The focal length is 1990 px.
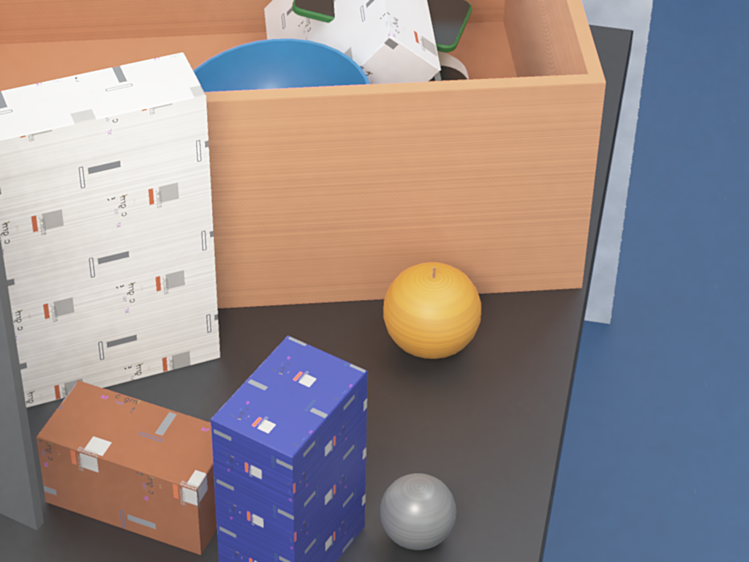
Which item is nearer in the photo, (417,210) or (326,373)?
(326,373)

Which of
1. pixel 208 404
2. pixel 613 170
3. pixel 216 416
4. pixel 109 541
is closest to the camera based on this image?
pixel 216 416

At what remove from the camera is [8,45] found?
1946 millimetres

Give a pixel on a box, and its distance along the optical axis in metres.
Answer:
(131, 466), 1.451 metres

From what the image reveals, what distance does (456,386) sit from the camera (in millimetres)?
1619

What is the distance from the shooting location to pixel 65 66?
1922 millimetres

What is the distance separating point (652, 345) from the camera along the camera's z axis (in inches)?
101.87

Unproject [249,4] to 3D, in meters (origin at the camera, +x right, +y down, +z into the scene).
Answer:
(-0.122, -0.270, 1.943)

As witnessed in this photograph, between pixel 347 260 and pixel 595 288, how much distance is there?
97.1 cm

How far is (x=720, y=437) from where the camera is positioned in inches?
97.23

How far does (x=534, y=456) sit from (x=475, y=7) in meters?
0.579

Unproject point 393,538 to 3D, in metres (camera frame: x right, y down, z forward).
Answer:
(0.014, 0.190, 1.472)

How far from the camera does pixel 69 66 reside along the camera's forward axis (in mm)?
1922

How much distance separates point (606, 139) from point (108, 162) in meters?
0.573

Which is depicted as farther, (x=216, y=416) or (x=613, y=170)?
(x=613, y=170)

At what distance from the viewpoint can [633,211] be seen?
278.1cm

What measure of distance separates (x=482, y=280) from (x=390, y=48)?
0.216 meters

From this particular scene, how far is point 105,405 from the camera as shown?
1.495m
